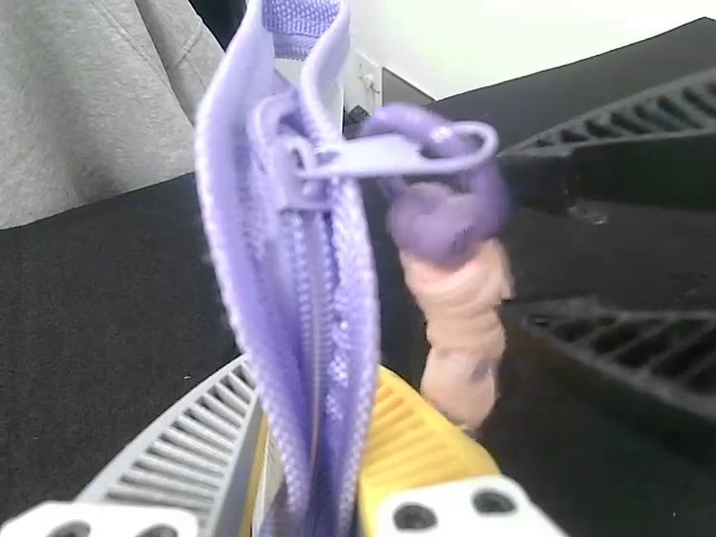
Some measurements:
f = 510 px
Check which of the surface at x=363, y=83 and the surface at x=129, y=433 is farther from the camera.

surface at x=363, y=83

Please estimate how far the surface at x=429, y=82 lies from the surface at x=126, y=258. [metres]

0.795

Which object, the surface at x=416, y=100 or the surface at x=30, y=73, has more distance to the camera?

surface at x=416, y=100

Depth check: is the surface at x=126, y=258 in front of the surface at x=273, y=261 from the camera's point of view? (yes/no)

No.

Would you say the surface at x=429, y=82 sits under 0.7 m away from the camera? (yes/no)

No.

Report the point-to-point distance between the surface at x=273, y=261 and the surface at x=129, y=433. [metres]

0.249

